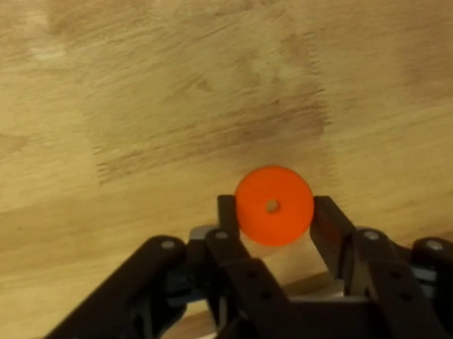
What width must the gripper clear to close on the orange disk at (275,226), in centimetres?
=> 3.4 centimetres
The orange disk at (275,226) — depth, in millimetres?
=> 156 millimetres
